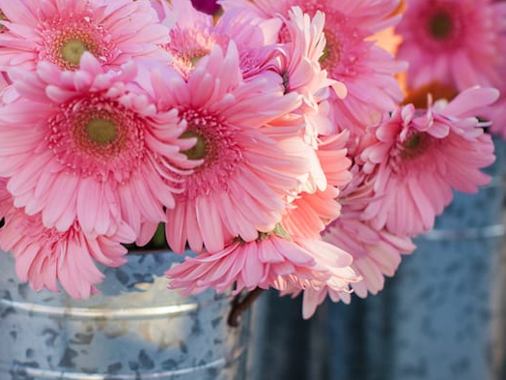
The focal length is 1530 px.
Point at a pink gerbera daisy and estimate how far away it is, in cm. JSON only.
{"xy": [235, 155], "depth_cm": 77.1}
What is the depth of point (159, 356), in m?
0.90
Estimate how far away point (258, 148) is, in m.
0.77
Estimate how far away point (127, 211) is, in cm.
76.2
